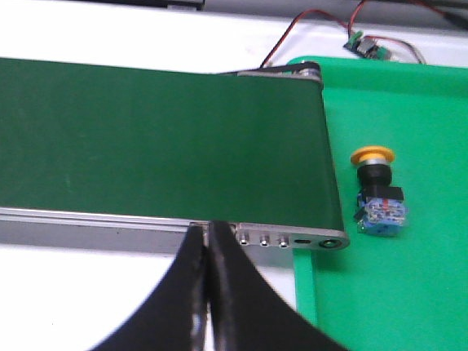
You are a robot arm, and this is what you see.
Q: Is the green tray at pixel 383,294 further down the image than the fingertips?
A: Yes.
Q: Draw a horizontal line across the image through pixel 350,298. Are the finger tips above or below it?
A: Above.
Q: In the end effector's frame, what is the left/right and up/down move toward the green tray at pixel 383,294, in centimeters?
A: Right 14.0 cm and down 15.3 cm.
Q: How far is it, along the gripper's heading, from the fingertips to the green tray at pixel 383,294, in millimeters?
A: 159 mm.
